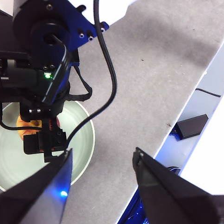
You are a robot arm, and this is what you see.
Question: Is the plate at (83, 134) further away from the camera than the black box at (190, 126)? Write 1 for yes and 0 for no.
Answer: 0

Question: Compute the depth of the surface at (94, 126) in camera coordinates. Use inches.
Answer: 16 in.

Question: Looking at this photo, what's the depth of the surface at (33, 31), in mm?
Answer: 172 mm.

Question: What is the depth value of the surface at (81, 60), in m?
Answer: 0.48 m.

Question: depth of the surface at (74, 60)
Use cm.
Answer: 23 cm.

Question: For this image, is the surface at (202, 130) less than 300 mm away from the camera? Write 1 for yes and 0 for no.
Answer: 0

